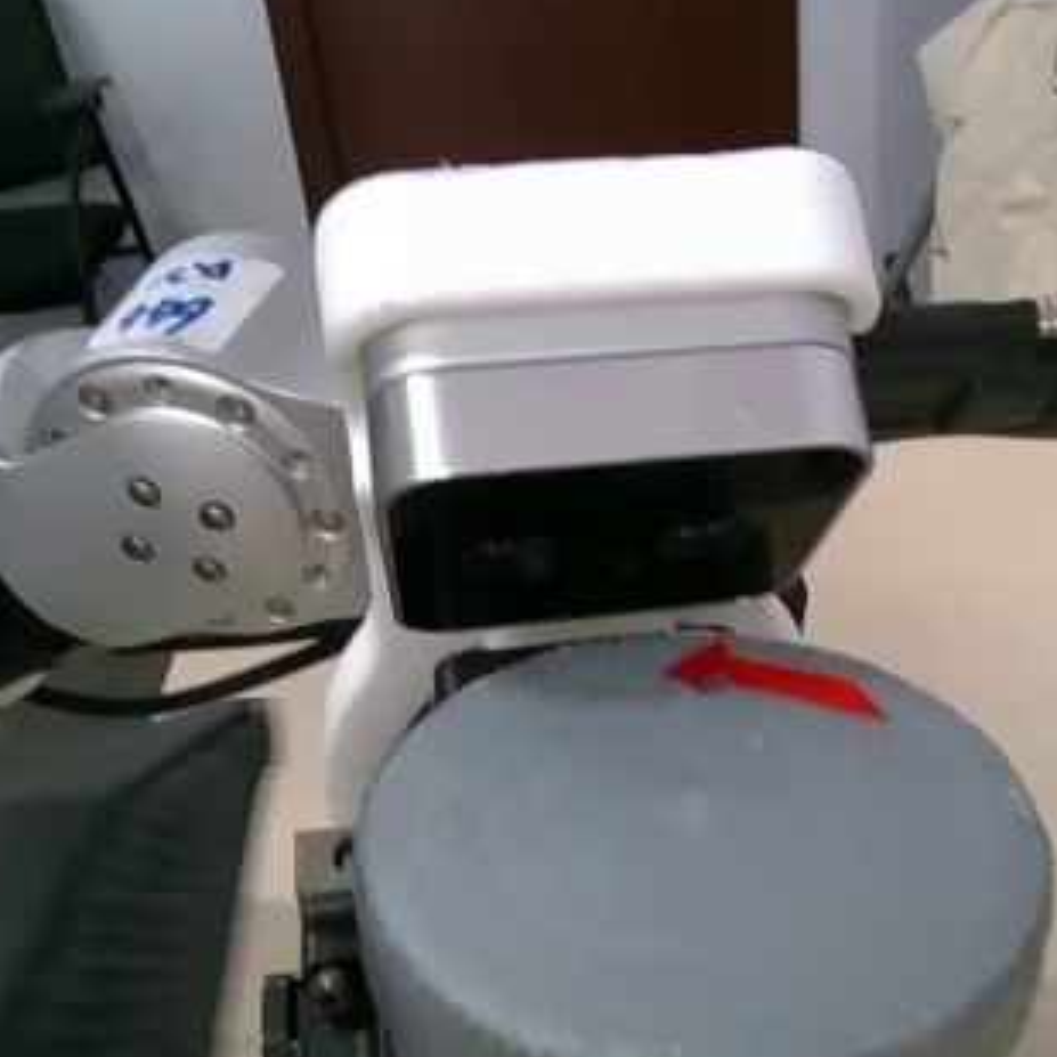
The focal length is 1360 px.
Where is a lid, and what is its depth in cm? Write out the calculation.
Location: (706, 901)
Edge pixels: (360, 908), (1048, 908)
Size in pixels = 1048 − 360 = 688 px
Physical size ≈ 4.0 cm
Distance = focal length × physical size / size in pixels = 1360 × 4.0 / 688 = 7.9 cm
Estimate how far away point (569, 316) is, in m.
0.10
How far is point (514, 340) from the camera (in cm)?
9.7
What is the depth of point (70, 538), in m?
0.22
